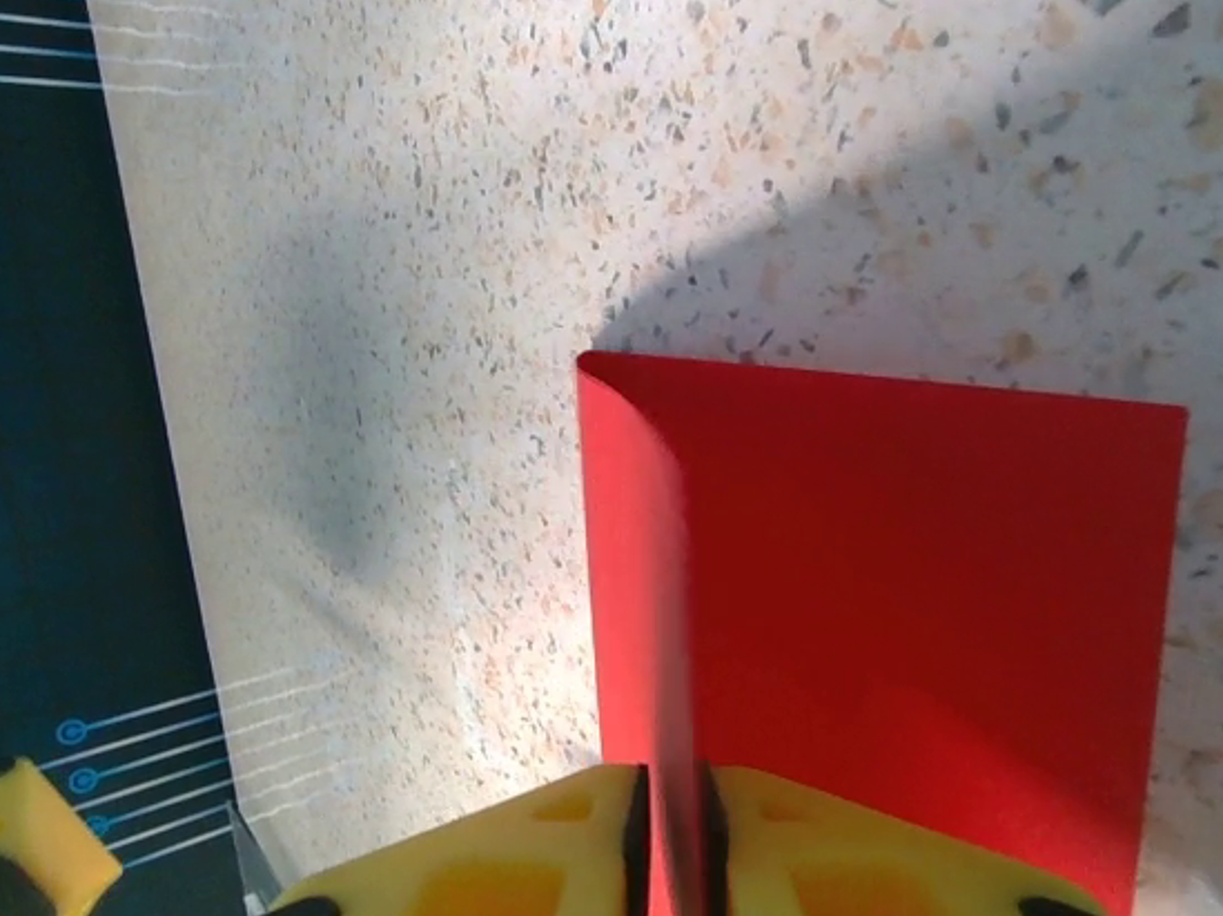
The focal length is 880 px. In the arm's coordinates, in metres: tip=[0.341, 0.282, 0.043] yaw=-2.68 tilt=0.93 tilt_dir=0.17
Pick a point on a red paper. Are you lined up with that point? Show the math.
Red paper: at (927, 564)
Going straight down, the gripper lands at: (828, 736)
Gap right in the picture: about 0.011 m
Gap up in the picture: about 0.025 m
Picture right, in the arm's axes = (cos(yaw), sin(yaw)) = (cos(-2.68), sin(-2.68)) = (-0.895, -0.445)
Picture up, in the arm's axes = (-sin(yaw), cos(yaw)) = (0.445, -0.895)
Move = gap right * picture right + gap up * picture up = 0.011 * (-0.895, -0.445) + 0.025 * (0.445, -0.895) = (0.001, -0.027) m
Goal = tip + move = (0.341, 0.282) + (0.001, -0.027) = (0.342, 0.255) m
Distance to move = sqrt(0.001^2 + (-0.027)^2) = 0.027 m
Lined up (within 0.02 m)? 0.027 >= 0.02, so no
